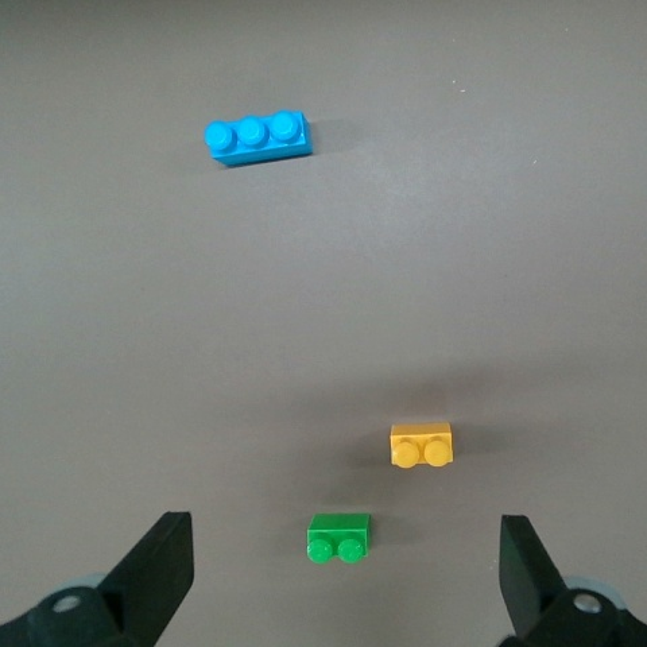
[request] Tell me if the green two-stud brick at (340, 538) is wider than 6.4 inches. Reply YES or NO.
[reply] NO
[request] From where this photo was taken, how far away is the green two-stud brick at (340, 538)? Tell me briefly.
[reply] Somewhere near 21.3 inches.
